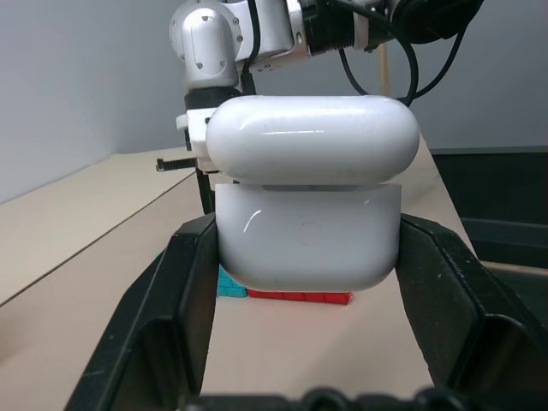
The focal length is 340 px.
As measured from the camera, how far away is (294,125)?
0.244 ft

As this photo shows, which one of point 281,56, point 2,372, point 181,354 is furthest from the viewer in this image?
point 281,56

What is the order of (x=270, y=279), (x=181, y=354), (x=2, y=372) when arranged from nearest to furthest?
(x=181, y=354), (x=270, y=279), (x=2, y=372)

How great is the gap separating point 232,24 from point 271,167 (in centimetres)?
24.6

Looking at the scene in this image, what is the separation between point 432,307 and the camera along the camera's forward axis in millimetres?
71

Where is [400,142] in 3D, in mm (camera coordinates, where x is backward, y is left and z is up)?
(-74, -28, 14)

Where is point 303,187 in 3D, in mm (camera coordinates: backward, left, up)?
(-86, -7, 5)

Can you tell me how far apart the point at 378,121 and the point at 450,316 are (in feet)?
0.140

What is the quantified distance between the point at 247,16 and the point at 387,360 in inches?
10.66

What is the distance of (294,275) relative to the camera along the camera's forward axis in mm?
88

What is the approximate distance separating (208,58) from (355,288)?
9.30 inches

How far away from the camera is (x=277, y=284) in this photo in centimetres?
9.0

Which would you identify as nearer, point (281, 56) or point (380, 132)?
point (380, 132)

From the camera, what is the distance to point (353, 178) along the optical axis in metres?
0.079

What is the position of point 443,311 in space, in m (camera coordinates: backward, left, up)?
(-0.067, -0.034, -0.021)

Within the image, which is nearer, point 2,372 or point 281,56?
point 2,372

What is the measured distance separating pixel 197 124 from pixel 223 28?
0.095 metres

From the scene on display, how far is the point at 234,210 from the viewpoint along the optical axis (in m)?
0.088

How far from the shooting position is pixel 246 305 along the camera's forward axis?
22.9 centimetres

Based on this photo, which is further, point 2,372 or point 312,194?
point 2,372

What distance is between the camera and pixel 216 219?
0.093m

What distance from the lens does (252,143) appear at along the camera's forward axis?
0.075 meters

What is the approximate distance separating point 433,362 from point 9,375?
249mm
